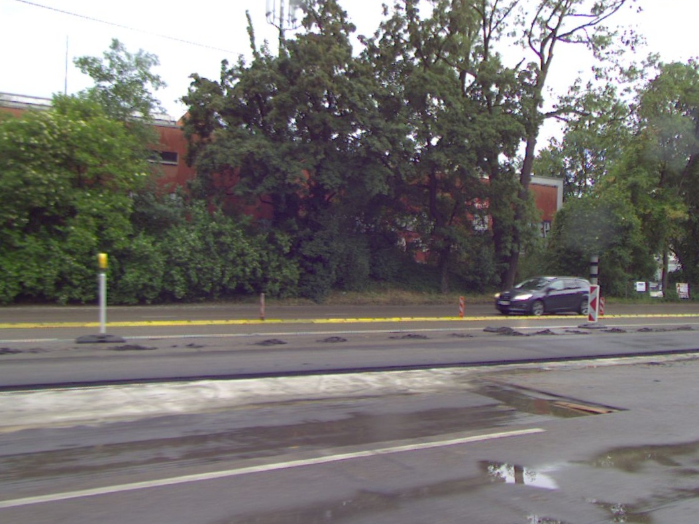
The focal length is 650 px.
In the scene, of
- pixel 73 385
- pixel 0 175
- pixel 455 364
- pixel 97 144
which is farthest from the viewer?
pixel 97 144

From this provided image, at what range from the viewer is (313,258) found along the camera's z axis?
2592 centimetres

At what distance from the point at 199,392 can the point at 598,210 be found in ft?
106

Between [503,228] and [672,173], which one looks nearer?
[503,228]

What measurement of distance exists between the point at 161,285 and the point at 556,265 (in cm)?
2230

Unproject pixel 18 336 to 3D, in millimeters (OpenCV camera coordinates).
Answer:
(-6006, 1301, 11655)

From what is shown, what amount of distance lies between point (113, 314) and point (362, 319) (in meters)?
6.68

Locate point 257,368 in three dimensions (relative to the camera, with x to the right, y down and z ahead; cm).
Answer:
(-133, 148, 933)

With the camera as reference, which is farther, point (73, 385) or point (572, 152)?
point (572, 152)

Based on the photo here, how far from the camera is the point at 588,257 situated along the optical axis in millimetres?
35100

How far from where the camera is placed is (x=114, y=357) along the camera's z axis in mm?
9558

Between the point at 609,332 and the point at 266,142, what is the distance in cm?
1369

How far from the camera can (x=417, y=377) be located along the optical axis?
954 centimetres

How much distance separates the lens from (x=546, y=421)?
1738 inches

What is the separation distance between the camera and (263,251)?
2459 centimetres

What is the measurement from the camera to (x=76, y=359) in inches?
361

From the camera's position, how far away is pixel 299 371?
9.32 m

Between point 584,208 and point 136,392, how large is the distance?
32.4m

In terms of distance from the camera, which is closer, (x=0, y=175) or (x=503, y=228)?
(x=0, y=175)

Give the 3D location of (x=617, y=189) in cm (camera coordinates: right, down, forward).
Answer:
(1451, -373, 3584)

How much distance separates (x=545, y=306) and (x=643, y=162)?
19517 millimetres

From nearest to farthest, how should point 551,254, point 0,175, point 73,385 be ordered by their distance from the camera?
1. point 73,385
2. point 0,175
3. point 551,254

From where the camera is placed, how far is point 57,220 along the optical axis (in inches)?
876
